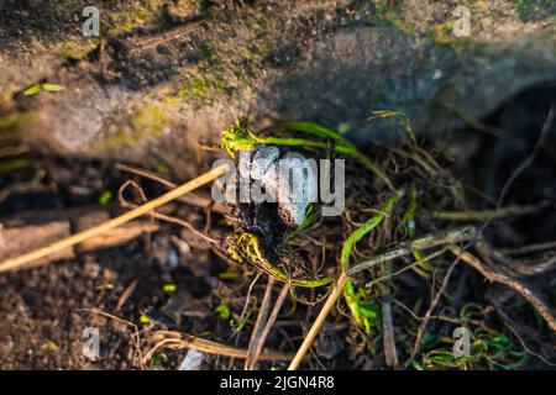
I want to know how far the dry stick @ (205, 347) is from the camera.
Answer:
320mm
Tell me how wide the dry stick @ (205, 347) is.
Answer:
5mm
